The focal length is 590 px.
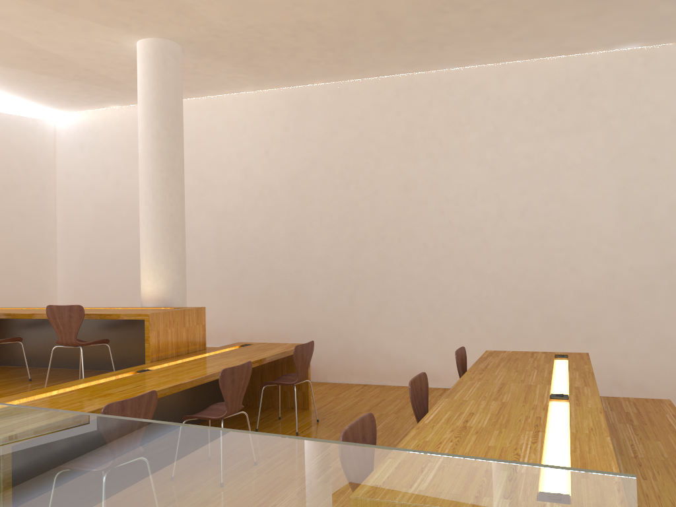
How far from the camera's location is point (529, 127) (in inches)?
235

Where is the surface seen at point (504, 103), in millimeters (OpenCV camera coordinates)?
(1722, -1557, 6071)

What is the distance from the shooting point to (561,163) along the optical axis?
5855mm

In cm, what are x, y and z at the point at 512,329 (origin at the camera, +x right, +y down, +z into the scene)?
(179, 77, 600)

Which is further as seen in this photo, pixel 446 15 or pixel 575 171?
pixel 575 171

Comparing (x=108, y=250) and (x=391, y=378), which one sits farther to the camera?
(x=108, y=250)

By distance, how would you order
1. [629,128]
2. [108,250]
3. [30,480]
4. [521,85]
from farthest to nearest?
[108,250] > [521,85] > [629,128] > [30,480]

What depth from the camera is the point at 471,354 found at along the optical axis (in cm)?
614

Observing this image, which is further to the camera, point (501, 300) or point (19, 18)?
point (501, 300)

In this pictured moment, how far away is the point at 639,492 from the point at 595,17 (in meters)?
4.07

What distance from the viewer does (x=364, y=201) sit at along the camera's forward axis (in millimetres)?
6605

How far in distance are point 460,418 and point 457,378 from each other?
146 inches

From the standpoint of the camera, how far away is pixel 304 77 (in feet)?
21.8

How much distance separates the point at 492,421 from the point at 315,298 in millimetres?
4374

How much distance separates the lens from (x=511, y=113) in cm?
604

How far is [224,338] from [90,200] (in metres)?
2.80

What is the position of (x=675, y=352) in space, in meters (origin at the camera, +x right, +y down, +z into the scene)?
(3.15, 0.93, 5.46)

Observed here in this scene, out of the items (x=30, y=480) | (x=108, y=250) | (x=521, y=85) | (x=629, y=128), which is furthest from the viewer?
(x=108, y=250)

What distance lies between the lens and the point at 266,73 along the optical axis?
21.4 feet

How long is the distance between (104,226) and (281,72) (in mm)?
3359

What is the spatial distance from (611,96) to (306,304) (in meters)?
3.87

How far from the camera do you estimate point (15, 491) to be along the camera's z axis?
2310 millimetres

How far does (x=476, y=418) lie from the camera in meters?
2.58
